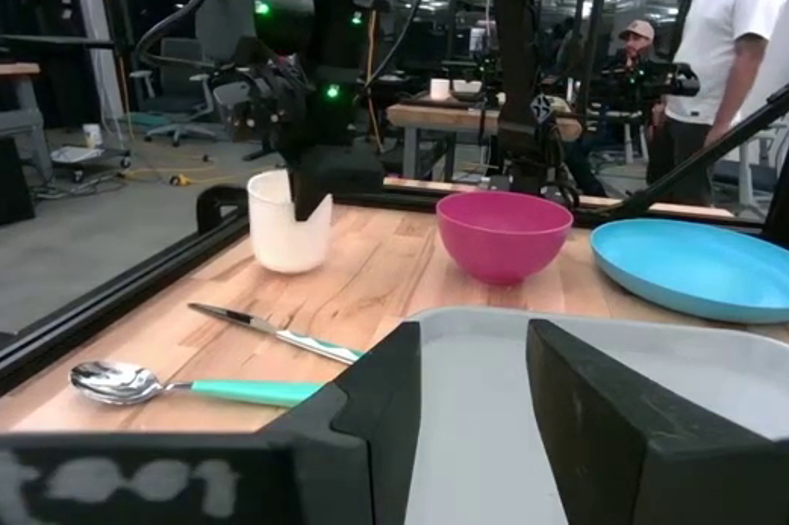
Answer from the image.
How far am I from the tray located at <742, 374>, measured at the fingertips? I need it in cm. Round it. Number only. 39
Need to align with the knife: what's my horizontal and vertical correction? I need it in cm. Round it. 9 to the left, 15 down
Should the end effector go left or right so it's aligned with the cup located at <291, 242>? left
Looking at this frame, how far are the fingertips from the spoon located at <120, 383>? I need it in cm. Round it. Number only. 32
Robot self-check: advance 13 centimeters in gripper direction; still short of the knife? Write 1 for yes and 0 for no. 1
